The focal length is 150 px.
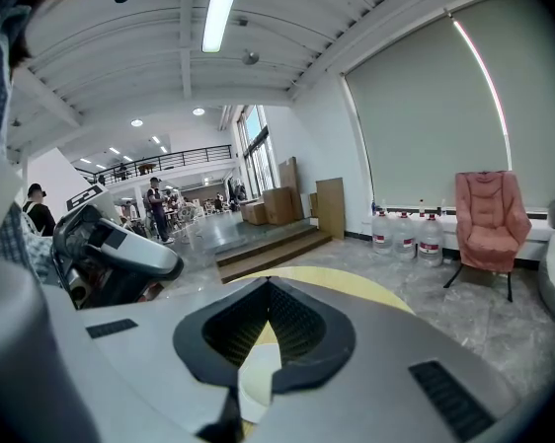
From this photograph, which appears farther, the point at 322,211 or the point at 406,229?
the point at 322,211

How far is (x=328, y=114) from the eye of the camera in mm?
1754

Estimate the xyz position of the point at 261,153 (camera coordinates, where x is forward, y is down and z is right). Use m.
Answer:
(4.011, -1.972, -0.463)

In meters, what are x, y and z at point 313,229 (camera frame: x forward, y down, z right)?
(2.416, 0.133, 0.590)

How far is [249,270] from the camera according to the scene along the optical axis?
171.5 centimetres

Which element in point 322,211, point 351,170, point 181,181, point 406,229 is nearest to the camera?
point 406,229

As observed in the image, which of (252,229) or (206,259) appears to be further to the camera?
(252,229)

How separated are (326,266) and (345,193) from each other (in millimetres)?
1069

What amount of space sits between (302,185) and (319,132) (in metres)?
1.03

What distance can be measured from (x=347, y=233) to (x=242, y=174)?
3369mm

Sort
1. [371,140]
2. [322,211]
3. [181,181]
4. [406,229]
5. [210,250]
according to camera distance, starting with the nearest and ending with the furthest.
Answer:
[406,229] → [371,140] → [210,250] → [322,211] → [181,181]

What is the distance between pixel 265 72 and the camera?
1537 millimetres

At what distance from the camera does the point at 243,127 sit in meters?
3.93

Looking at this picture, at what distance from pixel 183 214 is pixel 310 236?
2.23m

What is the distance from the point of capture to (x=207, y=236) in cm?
278.3

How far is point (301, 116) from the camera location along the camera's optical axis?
2.19 metres

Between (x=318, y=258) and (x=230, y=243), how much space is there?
4.206ft

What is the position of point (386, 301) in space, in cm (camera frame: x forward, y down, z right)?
(27.4, 18.1, 24.0)

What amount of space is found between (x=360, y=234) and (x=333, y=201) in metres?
0.62

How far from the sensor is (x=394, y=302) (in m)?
0.26

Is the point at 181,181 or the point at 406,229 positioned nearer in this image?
the point at 406,229

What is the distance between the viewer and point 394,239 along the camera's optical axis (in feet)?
4.41

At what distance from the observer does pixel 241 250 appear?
2.09 metres
